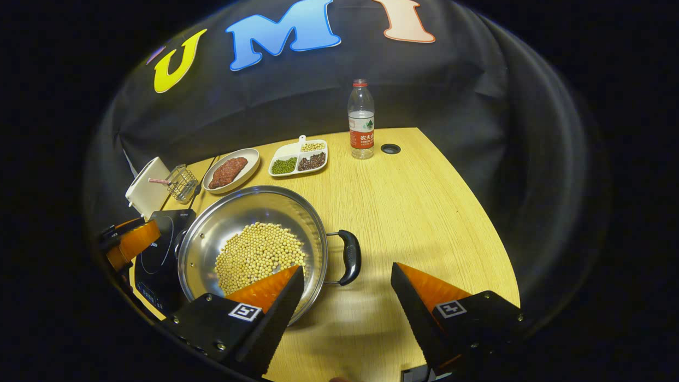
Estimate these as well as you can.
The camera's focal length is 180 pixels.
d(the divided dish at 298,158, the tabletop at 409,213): 32 cm.
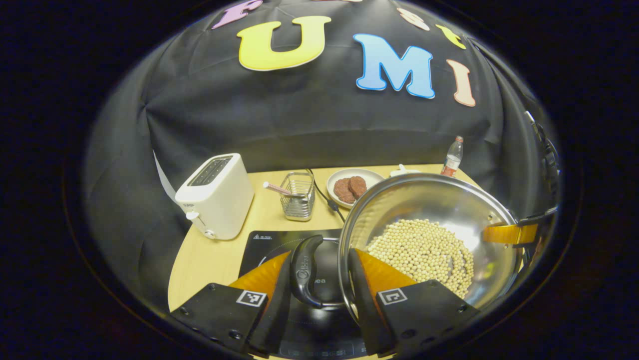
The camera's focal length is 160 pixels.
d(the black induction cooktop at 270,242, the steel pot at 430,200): 33 cm.
